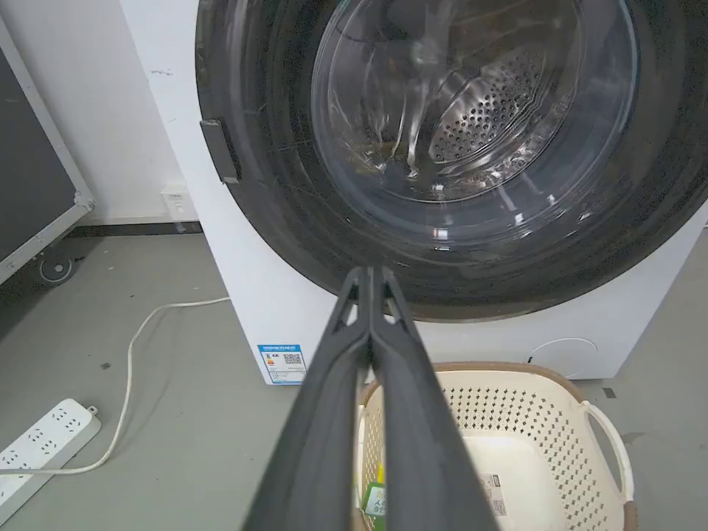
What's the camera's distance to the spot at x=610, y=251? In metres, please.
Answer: 0.369 m.
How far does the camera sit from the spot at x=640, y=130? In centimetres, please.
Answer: Depth: 31.0 cm.
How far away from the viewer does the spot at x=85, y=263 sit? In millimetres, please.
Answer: Roughly 1106 mm from the viewpoint.
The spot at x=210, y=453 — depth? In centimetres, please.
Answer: Roughly 60.9 cm.
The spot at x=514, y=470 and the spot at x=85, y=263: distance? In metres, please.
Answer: Best guess: 1.233 m.
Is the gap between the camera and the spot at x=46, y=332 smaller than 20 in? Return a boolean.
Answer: False
